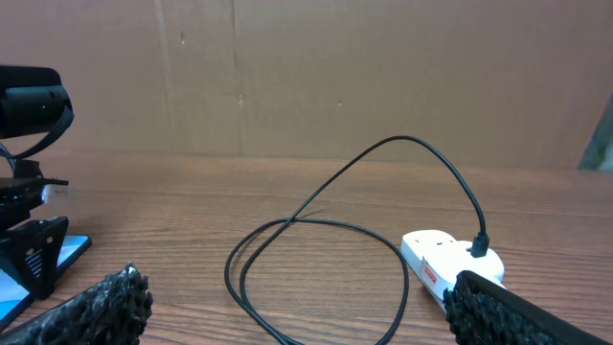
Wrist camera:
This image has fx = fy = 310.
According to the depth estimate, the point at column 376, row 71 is 0.555 m from the camera.
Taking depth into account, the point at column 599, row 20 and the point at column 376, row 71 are 0.349 m apart.
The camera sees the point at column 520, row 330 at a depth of 0.067 m.
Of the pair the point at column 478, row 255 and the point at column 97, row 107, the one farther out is the point at column 97, row 107.
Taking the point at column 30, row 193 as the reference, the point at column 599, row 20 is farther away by 0.190 m.
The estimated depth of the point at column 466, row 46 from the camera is 0.524 m.
